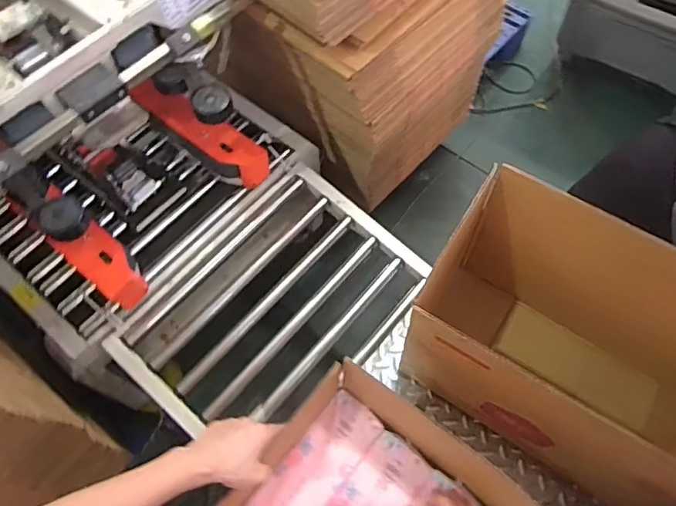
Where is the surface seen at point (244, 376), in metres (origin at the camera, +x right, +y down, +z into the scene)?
(-0.189, 0.248, 1.072)

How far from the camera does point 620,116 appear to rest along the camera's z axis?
6.667 ft

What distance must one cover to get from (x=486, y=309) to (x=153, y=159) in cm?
82.7

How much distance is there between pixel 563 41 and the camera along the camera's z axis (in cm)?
187.7

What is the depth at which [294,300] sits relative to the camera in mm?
1127

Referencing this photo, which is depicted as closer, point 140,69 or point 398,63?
point 140,69

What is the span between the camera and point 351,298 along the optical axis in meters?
1.133

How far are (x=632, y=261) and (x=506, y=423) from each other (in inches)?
13.83

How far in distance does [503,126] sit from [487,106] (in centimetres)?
9.3

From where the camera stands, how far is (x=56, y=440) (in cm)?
98.3

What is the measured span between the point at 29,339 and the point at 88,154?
1.414 ft

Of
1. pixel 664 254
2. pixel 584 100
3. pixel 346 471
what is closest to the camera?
pixel 346 471

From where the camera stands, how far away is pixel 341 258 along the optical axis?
116.8cm

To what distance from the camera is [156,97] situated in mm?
1134

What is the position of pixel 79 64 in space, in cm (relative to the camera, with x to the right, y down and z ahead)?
(-42.4, -30.9, 87.1)

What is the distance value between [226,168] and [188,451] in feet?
2.425

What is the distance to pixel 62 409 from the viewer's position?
1.023 m

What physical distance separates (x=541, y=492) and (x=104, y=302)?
0.916m

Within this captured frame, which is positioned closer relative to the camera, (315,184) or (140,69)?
(140,69)

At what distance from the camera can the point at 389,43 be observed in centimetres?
106.0

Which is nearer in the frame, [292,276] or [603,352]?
[603,352]

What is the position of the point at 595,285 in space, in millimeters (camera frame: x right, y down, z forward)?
(464, 59, 958)

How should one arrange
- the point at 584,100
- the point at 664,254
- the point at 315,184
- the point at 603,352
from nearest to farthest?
the point at 664,254
the point at 603,352
the point at 315,184
the point at 584,100
